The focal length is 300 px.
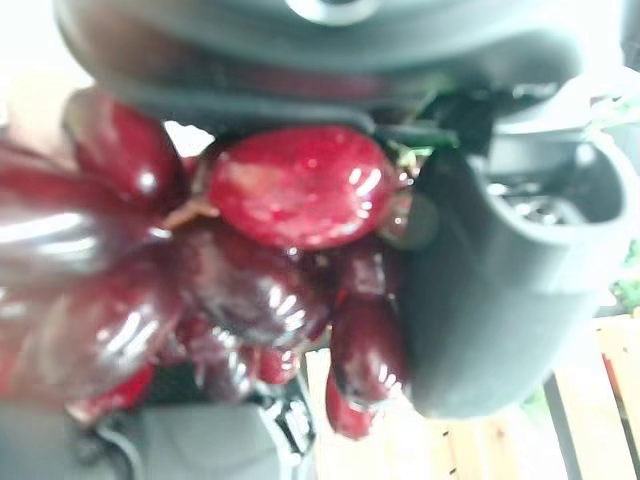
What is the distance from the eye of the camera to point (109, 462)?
0.116 m

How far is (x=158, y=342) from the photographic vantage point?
0.216 feet

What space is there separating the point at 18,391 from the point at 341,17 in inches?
3.91

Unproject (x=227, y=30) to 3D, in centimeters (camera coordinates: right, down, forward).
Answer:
(-1.5, -3.0, 4.1)

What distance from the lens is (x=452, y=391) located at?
0.066 metres

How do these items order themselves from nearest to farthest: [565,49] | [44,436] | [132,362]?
[565,49] < [132,362] < [44,436]

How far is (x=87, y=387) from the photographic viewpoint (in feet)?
0.204

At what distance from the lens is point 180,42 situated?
4.4 centimetres

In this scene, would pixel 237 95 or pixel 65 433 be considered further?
pixel 65 433

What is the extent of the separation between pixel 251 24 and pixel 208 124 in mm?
26

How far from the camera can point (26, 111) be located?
6.1 cm

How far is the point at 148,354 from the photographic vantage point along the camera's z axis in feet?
0.216

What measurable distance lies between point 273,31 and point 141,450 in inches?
6.13

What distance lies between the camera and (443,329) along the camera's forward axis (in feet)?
0.202

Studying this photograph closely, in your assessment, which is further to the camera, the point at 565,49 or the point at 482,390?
the point at 482,390

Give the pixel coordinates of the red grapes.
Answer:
[291,186]

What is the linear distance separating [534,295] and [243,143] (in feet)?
0.196

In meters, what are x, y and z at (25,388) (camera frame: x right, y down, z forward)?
(-0.067, 0.030, 0.064)
